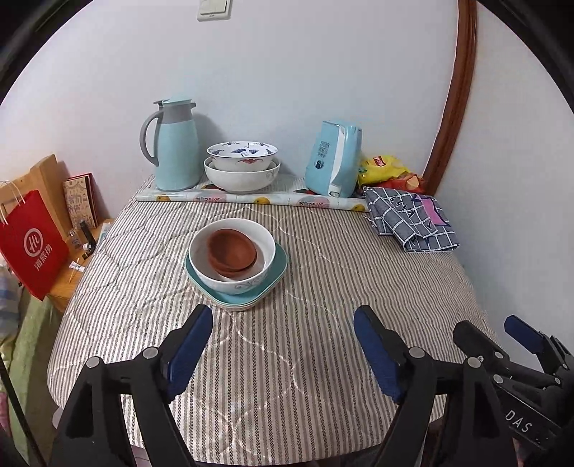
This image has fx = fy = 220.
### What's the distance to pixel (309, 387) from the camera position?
Around 24.1 centimeters.

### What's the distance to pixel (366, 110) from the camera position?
Around 54.3 centimeters.

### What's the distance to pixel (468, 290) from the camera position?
Around 39.7 centimeters.

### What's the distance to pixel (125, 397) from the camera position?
Around 18.2 centimeters.

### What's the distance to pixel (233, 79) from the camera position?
Around 45.7 centimeters.

